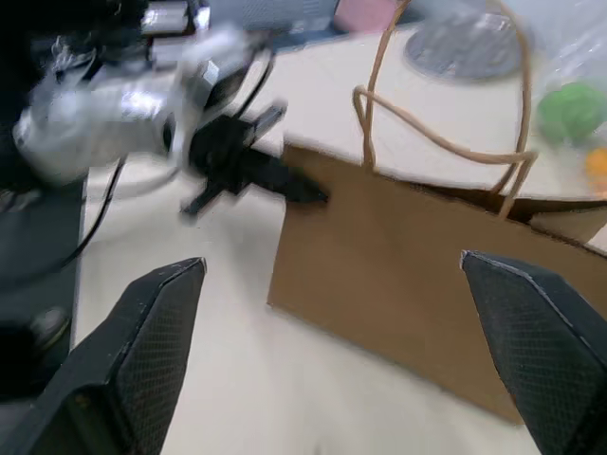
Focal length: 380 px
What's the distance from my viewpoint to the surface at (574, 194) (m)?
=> 0.421
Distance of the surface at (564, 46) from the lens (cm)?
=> 45.7
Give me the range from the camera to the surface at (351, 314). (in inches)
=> 11.4
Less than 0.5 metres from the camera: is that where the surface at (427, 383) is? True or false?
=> True
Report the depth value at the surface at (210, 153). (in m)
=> 0.263
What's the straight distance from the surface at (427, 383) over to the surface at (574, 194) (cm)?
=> 30.1
